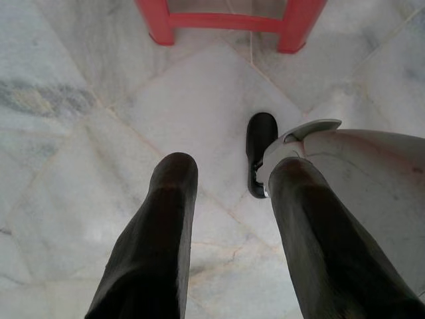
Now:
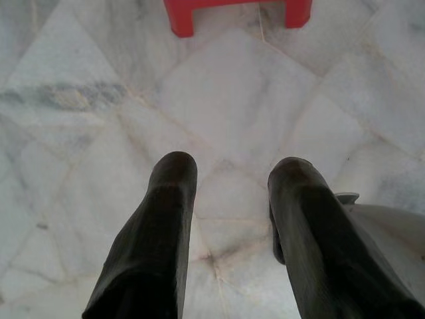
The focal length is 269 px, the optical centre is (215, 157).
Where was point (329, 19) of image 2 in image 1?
[325, 49]
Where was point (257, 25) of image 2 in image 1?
[247, 44]
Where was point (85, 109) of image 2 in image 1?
[48, 114]
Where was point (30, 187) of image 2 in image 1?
out of view
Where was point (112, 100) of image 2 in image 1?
[79, 109]
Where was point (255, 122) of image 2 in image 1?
[232, 152]
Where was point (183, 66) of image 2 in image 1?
[160, 81]
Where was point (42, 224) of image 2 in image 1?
[6, 231]
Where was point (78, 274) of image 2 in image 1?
[45, 277]
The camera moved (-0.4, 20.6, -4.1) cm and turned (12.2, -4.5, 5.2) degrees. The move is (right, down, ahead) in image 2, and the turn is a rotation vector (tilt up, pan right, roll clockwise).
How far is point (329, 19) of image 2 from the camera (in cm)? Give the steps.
Same point in image 1: (325, 49)
Lens distortion: small
With the camera's turn undone = (325, 49) rotated by (-12.2, 4.5, -5.2) degrees = (335, 99)
Disparity in y = 99 − 19 = 80 px
Pixels from centre = 99 − 157 = -58 px
Depth = (focal length × move down − pixels from centre × move ahead) ÷ disparity = (269 × 20.6 − (-58) × (-4.1)) ÷ 80 = (5541.4 − 237.8) ÷ 80 = 5303.6 ÷ 80 = 66.3 cm
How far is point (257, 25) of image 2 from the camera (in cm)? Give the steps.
Same point in image 1: (247, 44)
Lens distortion: small
With the camera's turn undone = (247, 44) rotated by (-12.2, 4.5, -5.2) degrees = (259, 103)
Disparity in y = 103 − 25 = 78 px
Pixels from centre = 103 − 157 = -54 px
Depth = (focal length × move down − pixels from centre × move ahead) ÷ disparity = (269 × 20.6 − (-54) × (-4.1)) ÷ 78 = (5541.4 − 221.4) ÷ 78 = 5320 ÷ 78 = 68.2 cm
